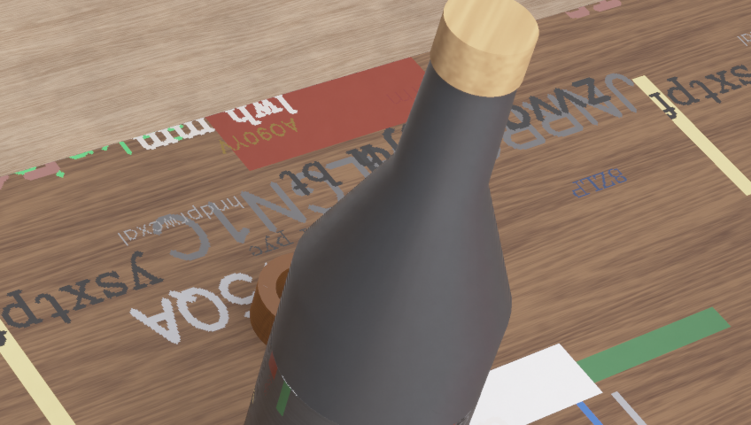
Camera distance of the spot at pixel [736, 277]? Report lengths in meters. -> 1.109
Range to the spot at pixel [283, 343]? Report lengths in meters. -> 0.786
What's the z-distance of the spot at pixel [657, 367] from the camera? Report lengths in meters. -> 1.053
